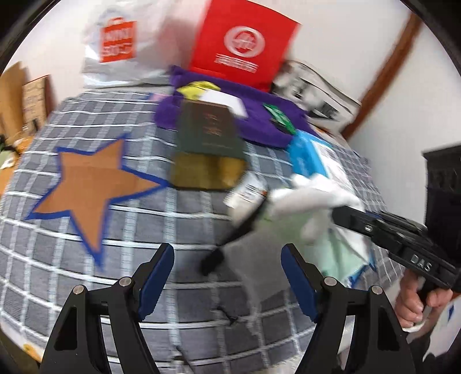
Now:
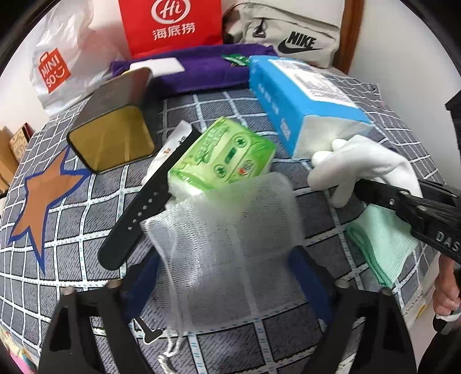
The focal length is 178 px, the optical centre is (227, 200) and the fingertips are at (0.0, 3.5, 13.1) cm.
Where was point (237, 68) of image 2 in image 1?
[285, 135]
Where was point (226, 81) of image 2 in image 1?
[275, 142]
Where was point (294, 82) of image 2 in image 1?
[327, 173]
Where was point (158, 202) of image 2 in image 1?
[244, 232]
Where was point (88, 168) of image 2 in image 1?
[165, 180]
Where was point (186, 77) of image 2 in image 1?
[250, 128]
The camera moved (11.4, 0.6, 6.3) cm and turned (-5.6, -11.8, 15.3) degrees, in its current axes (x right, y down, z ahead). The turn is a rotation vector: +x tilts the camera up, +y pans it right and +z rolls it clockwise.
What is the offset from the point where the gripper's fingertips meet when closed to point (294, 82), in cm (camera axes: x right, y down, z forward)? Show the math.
In image 1: (327, 173)
Lens distortion: too large to triangulate
Depth ≈ 13.3 cm
Right of the camera ≈ 6.3 cm
Down from the camera ≈ -11.1 cm
Offset = (right, down, depth) - fingertips = (6.3, -11.1, 13.3) - (0.0, 3.5, 13.1) = (6.3, -14.6, 0.2) cm
Is that point where the fingertips would close? no
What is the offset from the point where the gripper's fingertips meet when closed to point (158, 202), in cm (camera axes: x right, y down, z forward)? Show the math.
In image 1: (244, 232)
Lens distortion: small
With the camera's turn undone = (244, 232) rotated by (5.6, 11.8, -15.3) degrees = (287, 205)
Parallax in x = 287 - 158 = 129 px
Pixels from centre = 287 - 227 = 60 px
Depth = (focal length · move right - pixels from centre · move ahead) / parallax = (178 · 11.4 - 60 · 6.3) / 129 = (2029.2 - 378) / 129 = 1651.2 / 129 = 12.8 cm
Right of the camera ≈ -5.3 cm
Down from the camera ≈ 0.2 cm
Offset = (right, down, depth) - fingertips = (-5.3, 0.2, 12.8) - (0.0, 3.5, 13.1) = (-5.3, -3.3, -0.3) cm
Is that point where the fingertips would close? no
